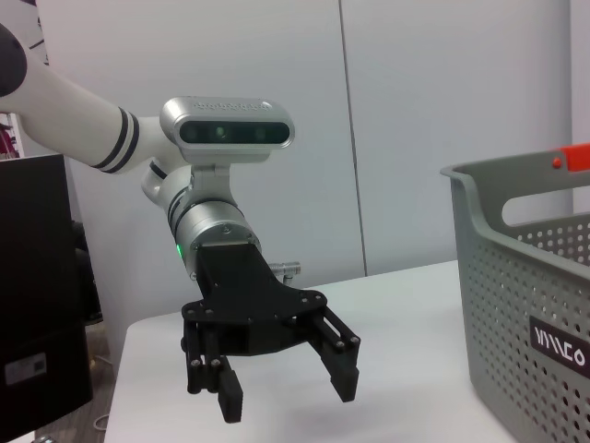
Operator: depth of point <327, 220>
Robot: about 0.855 m
Operator: Distance of point <451, 245> from the lens?
Robot: about 0.891 m
Operator: Distance of point <276, 32> from camera < 1.7 m? Reply YES or NO.
Robot: YES
Operator: What's the z-distance of point <118, 60> from the camera?
Robot: about 0.759 m
Operator: What's the depth to point <126, 313>?
Robot: about 0.834 m
Operator: How far away does point <423, 124> sit from the point where this was shot?
Robot: about 0.843 m
Operator: Say how far point <451, 245> is from point <327, 220>.
Robot: about 0.205 m
